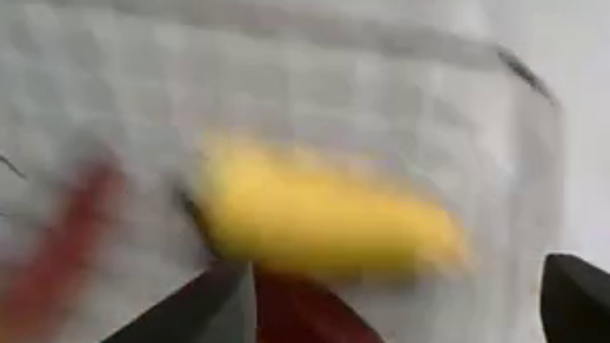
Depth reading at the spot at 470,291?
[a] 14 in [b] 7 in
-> [a] 14 in
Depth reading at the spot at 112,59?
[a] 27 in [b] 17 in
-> [b] 17 in
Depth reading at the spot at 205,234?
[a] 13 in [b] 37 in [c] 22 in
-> [a] 13 in
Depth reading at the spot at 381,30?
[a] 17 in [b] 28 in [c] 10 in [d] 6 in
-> [a] 17 in
